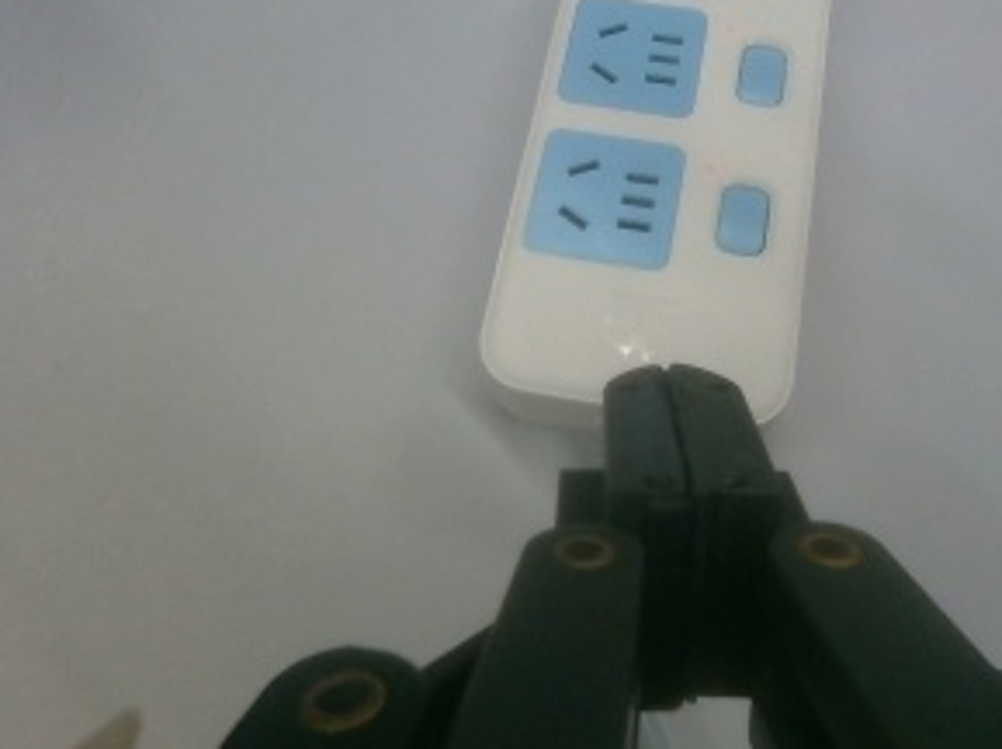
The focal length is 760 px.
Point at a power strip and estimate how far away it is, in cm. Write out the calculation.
Pixel: (646, 275)
Opposite edges: (523, 174), (809, 204)
Apparent size = √((809 - 523)² + (204 - 174)²) = 288 px
True size ≈ 6.9 cm
Depth = focal length × true size / apparent size = 760 × 6.9 / 288 = 18.2 cm
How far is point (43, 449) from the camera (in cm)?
19.0
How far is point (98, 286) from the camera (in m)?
0.20
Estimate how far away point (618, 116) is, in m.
0.19
